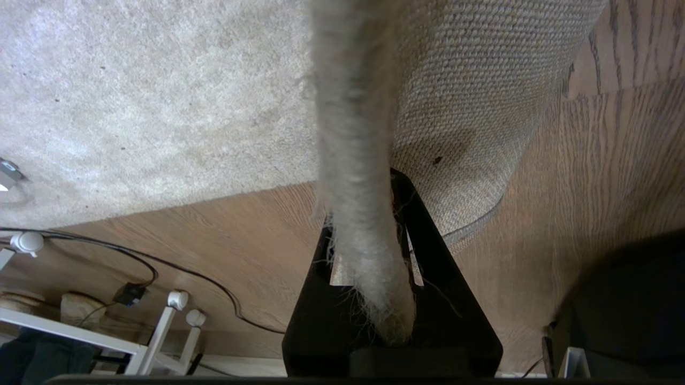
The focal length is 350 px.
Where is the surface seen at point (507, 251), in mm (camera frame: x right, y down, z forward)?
(267, 88, 565)

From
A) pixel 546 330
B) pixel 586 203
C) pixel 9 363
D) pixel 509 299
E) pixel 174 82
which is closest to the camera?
pixel 174 82

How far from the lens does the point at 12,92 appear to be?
402 mm

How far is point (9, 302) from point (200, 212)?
1229mm

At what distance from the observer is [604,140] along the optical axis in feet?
1.191

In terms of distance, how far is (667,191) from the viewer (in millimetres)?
413

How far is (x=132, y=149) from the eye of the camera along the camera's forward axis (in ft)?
1.514

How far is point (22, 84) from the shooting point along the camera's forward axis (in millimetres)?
389

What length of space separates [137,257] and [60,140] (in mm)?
414

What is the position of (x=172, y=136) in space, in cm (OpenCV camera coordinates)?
(-21.6, -7.6, 43.2)

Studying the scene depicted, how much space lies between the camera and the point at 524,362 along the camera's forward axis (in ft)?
3.524

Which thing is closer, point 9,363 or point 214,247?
point 214,247

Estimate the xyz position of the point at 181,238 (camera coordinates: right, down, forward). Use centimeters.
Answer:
(-32.5, 8.2, 69.0)

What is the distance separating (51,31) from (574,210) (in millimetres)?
631

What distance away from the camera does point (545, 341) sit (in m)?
0.759

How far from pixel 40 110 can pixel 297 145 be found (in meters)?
0.322

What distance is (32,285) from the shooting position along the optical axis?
45.31 inches

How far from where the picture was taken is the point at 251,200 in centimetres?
54.1

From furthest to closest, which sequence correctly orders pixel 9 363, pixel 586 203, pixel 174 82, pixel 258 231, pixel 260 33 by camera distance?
1. pixel 9 363
2. pixel 258 231
3. pixel 586 203
4. pixel 174 82
5. pixel 260 33

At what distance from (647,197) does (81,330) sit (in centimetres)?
108.7

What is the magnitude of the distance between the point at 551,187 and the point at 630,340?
25.0 cm

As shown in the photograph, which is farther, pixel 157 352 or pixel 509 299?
pixel 157 352

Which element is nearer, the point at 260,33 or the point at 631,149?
the point at 260,33
